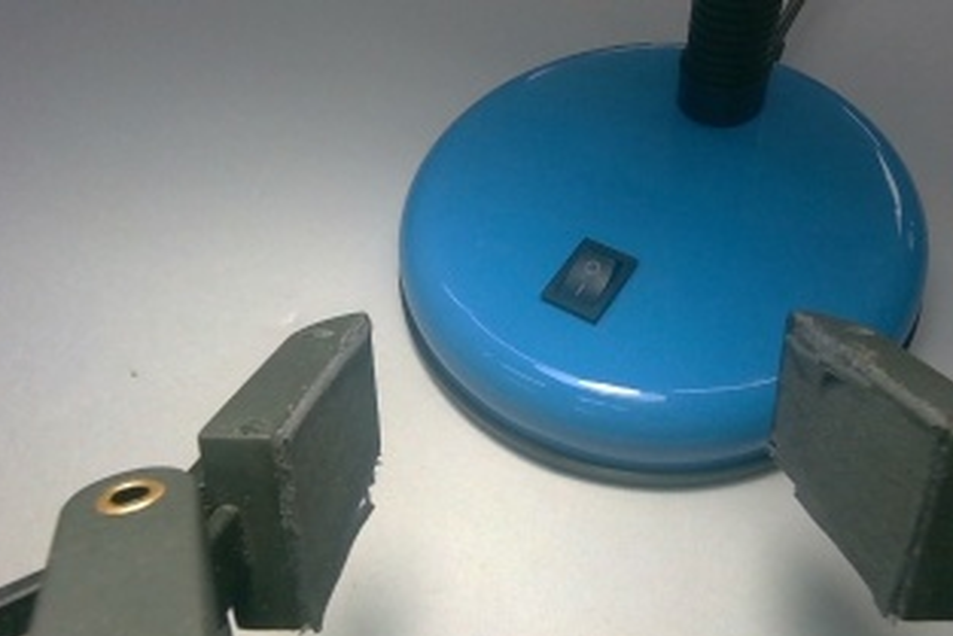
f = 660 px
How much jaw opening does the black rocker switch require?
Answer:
1.5 cm
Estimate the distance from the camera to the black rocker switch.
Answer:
16.1 cm
